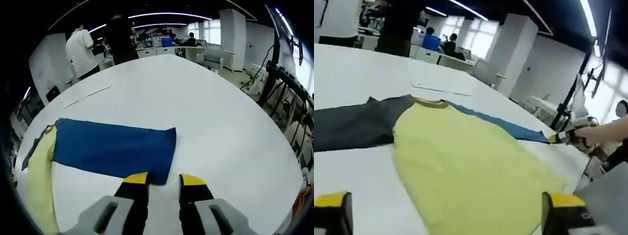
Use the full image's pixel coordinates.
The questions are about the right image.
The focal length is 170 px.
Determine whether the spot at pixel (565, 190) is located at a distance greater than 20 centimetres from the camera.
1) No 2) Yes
2

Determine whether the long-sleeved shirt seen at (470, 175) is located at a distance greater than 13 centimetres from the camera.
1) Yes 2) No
1

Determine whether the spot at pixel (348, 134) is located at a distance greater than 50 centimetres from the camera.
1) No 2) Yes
1

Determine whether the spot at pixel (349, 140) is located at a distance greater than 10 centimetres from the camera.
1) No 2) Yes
2

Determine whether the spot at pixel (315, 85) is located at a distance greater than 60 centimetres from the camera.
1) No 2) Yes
1

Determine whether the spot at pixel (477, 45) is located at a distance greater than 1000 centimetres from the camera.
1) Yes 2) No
2

